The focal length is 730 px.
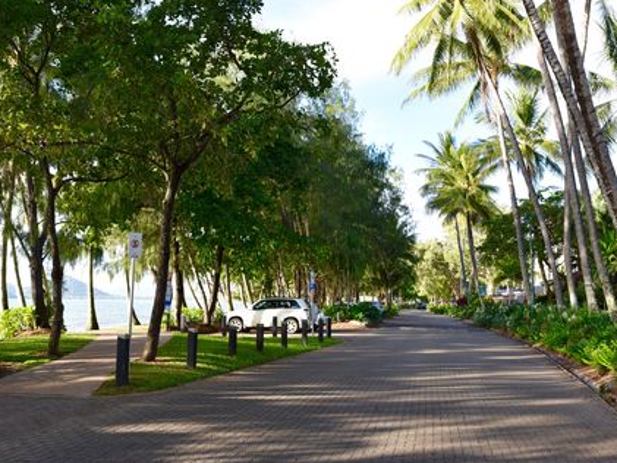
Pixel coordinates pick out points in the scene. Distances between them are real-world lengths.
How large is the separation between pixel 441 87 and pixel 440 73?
587 millimetres

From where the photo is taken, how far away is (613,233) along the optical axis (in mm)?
37302

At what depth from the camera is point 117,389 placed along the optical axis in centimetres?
1251

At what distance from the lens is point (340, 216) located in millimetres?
35064

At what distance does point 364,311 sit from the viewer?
4462 cm

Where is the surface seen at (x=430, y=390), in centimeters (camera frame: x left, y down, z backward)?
(-208, 271, -1254)

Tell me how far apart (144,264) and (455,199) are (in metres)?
23.6

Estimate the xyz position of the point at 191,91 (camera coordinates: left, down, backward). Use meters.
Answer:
(2.32, -2.78, -14.44)

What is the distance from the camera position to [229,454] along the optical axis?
7.44 m

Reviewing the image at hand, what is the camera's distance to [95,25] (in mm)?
15102

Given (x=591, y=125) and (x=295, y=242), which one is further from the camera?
(x=295, y=242)

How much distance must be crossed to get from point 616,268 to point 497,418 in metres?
29.4

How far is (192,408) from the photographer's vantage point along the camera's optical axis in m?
10.8

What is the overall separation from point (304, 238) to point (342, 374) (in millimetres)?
14357

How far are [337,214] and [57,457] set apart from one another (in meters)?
27.4

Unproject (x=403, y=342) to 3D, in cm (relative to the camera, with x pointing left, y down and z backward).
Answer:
(-352, 408, -2707)

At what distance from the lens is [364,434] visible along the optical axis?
8.51m

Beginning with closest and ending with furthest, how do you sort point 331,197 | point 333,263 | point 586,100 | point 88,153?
point 586,100 → point 88,153 → point 331,197 → point 333,263

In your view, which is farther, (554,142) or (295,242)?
(554,142)

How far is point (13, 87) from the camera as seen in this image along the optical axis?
1541cm

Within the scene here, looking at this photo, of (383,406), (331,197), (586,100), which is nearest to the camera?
(383,406)

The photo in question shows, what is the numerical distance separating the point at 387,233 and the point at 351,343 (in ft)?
72.0

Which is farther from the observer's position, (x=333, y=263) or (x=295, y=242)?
(x=333, y=263)
